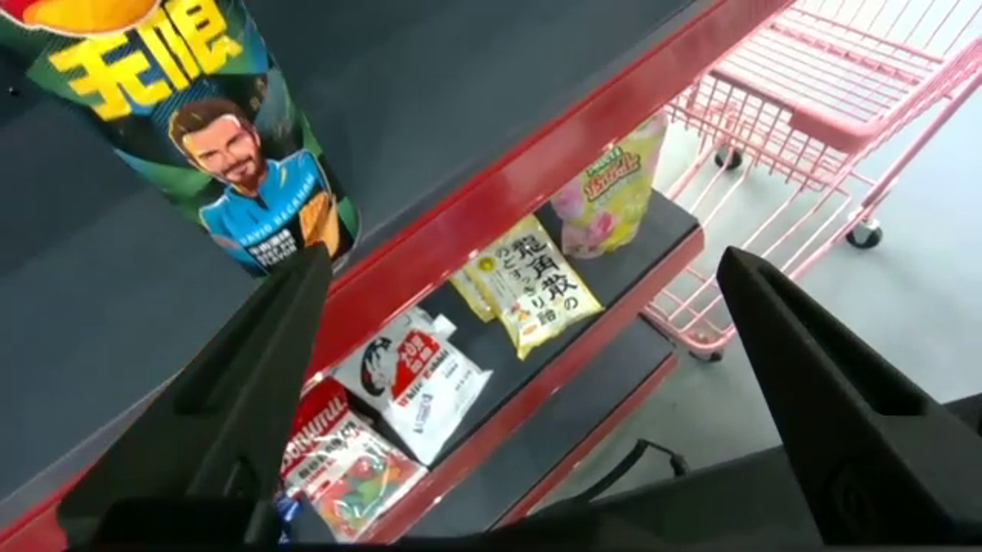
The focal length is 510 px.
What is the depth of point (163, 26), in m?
0.149
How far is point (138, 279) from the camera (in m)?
0.277
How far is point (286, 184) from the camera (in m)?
0.205
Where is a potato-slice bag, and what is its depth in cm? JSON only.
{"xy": [533, 289], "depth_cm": 67.6}
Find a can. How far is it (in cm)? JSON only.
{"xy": [161, 68], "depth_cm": 15.4}
